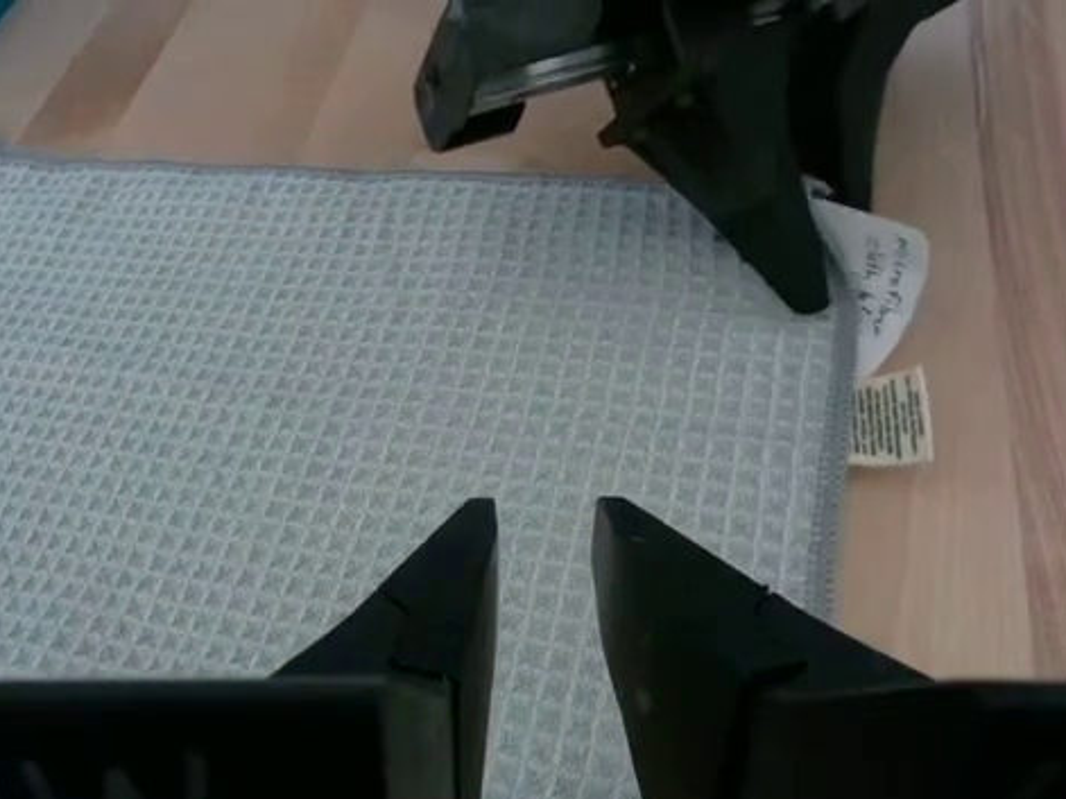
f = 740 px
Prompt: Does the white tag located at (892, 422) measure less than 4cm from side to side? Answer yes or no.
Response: Yes.

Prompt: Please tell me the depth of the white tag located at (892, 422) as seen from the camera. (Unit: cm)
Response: About 19.2cm.

